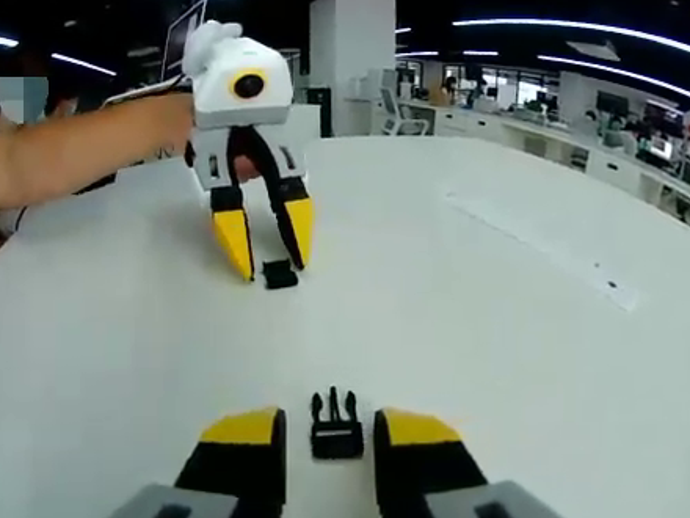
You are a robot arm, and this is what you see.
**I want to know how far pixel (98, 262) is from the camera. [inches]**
around 9.0 in

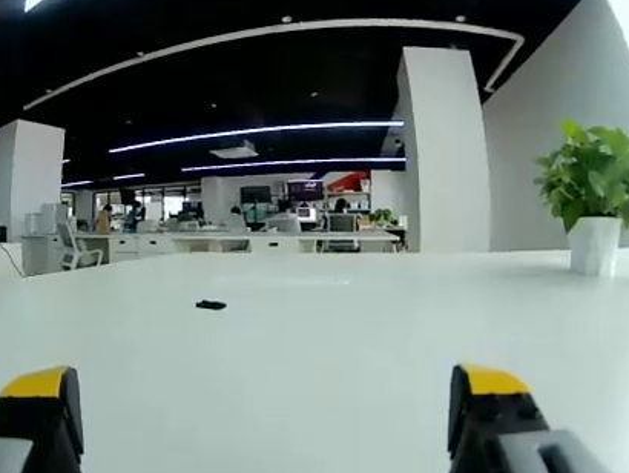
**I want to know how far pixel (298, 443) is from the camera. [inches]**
around 6.1 in

